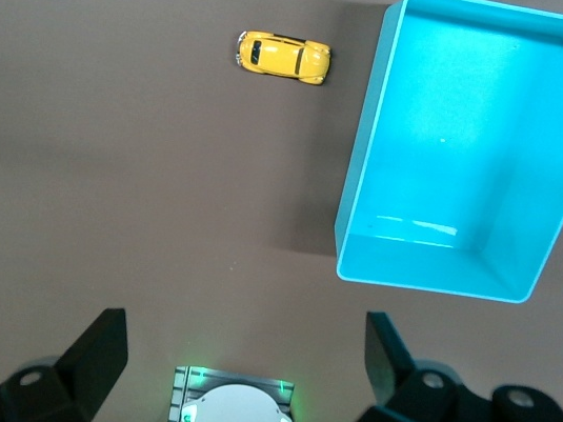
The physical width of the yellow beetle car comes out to 45 mm.
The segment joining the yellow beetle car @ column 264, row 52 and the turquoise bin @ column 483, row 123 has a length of 294 mm.
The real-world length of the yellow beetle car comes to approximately 109 mm.
